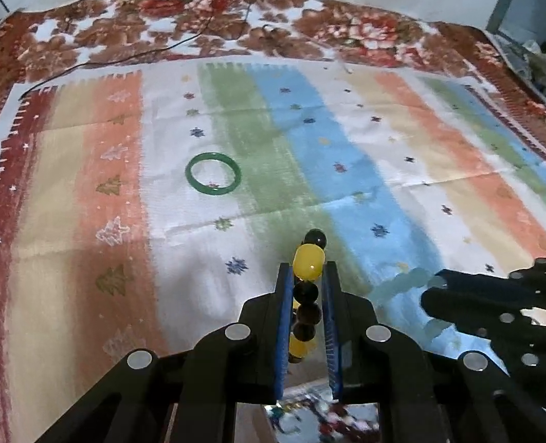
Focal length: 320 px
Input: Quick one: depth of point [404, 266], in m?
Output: 0.361
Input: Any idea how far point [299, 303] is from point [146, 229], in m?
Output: 0.271
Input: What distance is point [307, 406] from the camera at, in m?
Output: 0.246
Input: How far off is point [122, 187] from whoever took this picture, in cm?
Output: 37.1
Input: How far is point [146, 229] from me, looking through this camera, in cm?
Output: 34.1
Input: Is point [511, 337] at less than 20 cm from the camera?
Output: Yep
